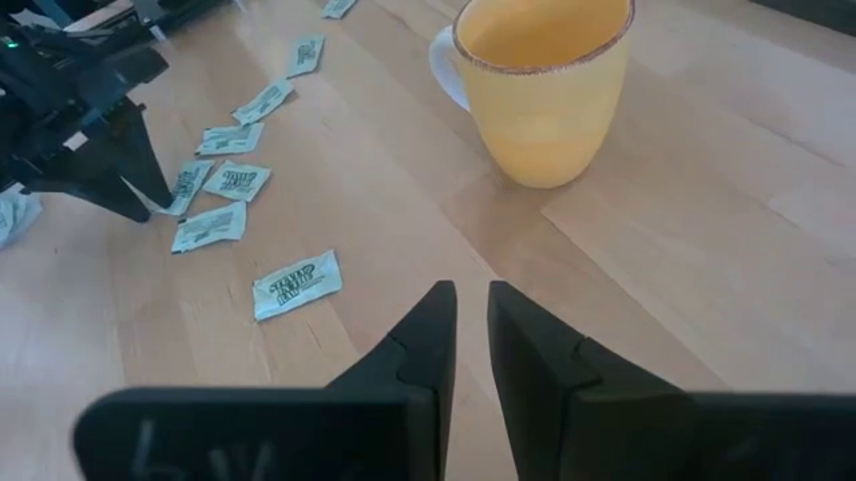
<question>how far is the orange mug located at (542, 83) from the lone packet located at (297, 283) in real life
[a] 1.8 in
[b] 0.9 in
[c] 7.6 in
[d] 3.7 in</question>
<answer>c</answer>
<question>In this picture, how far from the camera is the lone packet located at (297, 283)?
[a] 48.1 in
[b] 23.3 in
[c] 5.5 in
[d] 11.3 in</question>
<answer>d</answer>
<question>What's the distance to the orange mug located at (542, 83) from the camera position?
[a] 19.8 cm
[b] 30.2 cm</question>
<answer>a</answer>
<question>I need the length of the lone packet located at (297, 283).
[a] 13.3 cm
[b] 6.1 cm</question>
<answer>b</answer>
